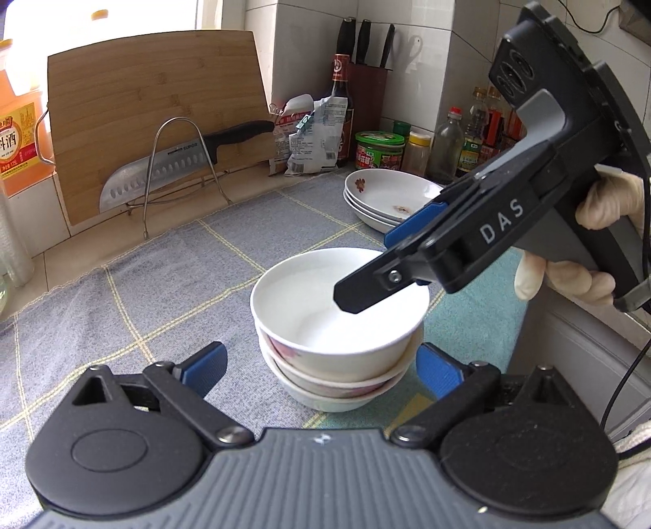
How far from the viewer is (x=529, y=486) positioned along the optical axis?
0.03 meters

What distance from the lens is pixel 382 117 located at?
25.87 inches

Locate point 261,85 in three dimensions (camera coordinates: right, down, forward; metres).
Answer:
(-0.105, -0.319, 0.439)

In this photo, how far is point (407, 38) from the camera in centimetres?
50.6

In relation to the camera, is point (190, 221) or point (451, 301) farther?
point (190, 221)

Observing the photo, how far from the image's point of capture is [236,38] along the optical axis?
382mm

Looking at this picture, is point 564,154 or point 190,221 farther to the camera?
point 190,221

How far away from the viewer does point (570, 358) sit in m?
0.47

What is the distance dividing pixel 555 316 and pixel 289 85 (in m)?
0.73

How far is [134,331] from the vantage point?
242 mm

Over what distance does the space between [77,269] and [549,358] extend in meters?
0.87

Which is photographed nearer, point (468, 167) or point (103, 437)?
point (103, 437)

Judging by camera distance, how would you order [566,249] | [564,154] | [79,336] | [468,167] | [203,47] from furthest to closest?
1. [468,167]
2. [203,47]
3. [79,336]
4. [566,249]
5. [564,154]

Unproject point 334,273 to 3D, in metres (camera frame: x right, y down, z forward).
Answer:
(0.008, 0.001, 0.220)

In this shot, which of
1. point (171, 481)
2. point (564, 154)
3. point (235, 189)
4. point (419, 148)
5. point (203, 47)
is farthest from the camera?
point (419, 148)

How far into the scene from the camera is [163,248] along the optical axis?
344 millimetres

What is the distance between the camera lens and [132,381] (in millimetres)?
85

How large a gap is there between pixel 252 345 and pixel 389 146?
46.4cm

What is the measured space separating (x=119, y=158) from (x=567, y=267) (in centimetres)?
45.9

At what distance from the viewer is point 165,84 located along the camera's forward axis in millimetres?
328

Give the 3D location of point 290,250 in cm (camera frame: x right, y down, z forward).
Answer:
(-3.9, -2.7, 36.5)

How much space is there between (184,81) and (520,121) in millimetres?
855

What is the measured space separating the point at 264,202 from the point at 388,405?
35.3 centimetres
